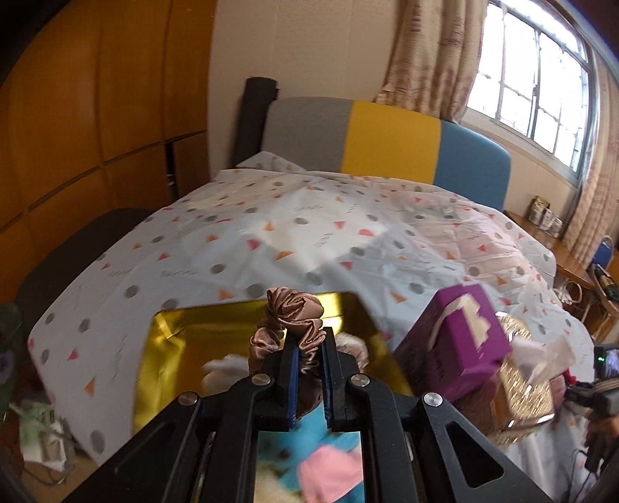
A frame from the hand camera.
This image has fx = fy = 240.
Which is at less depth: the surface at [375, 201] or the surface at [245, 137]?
the surface at [375, 201]
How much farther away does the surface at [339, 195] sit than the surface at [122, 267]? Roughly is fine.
23 centimeters
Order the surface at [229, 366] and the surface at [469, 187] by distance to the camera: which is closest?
the surface at [229, 366]
